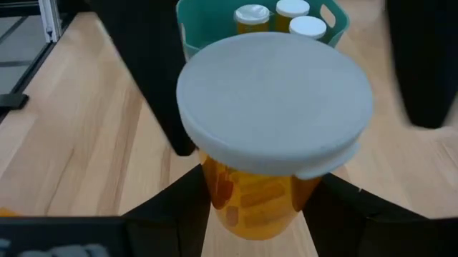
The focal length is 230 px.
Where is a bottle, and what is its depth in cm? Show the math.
Pixel: (252, 14)
Edge pixels: (235, 20), (268, 16)
Apparent span = √((268 - 235)² + (20 - 16)²) = 33 px
Real span ≈ 4.4 cm
Depth = focal length × real span / apparent span = 230 × 4.4 / 33 = 30.7 cm
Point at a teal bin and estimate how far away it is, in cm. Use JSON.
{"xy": [205, 16], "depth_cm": 34.3}
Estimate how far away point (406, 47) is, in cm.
6.1
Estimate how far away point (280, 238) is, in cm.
20.3
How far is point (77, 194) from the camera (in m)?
0.237
